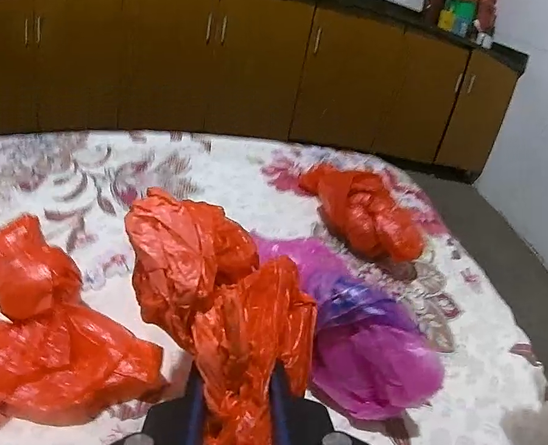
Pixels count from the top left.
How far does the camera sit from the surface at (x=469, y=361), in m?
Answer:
about 0.21 m
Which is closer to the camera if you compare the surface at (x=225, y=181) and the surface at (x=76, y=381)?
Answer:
the surface at (x=76, y=381)
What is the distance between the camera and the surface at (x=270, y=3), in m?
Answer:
about 1.32 m
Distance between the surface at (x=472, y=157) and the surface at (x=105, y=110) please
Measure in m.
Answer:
about 1.86 m
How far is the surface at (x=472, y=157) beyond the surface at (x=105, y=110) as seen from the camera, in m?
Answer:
about 0.43 m
